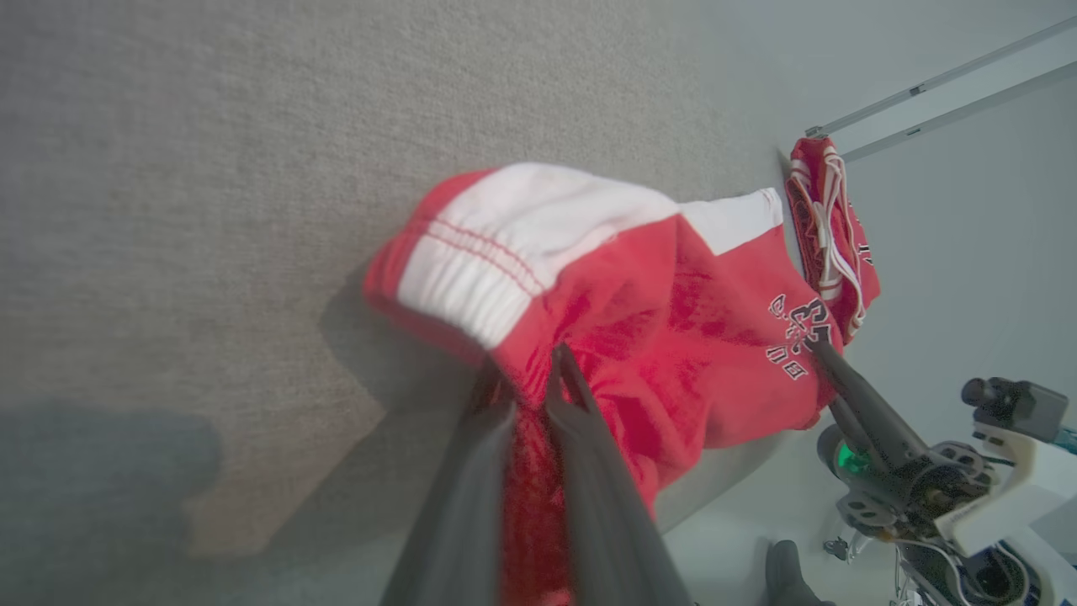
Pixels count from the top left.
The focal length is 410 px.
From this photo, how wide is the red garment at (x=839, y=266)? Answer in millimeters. 61 millimeters.
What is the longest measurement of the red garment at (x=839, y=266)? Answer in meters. 0.178 meters.
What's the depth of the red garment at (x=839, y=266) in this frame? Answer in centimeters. 35.4 centimeters.
